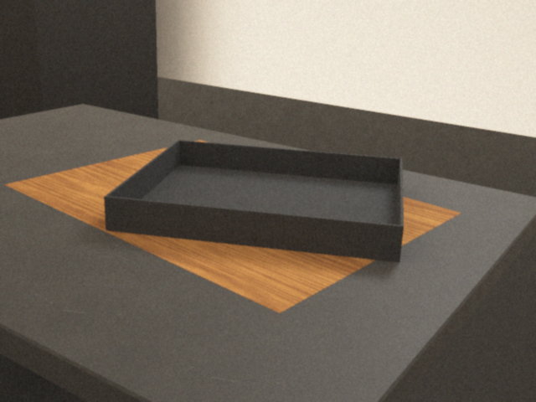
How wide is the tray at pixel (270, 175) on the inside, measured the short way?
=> 25cm
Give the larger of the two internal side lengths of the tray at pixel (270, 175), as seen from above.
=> 31cm
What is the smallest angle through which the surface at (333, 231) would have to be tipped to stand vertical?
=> 0 deg
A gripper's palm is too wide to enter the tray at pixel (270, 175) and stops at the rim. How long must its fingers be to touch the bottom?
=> 4cm
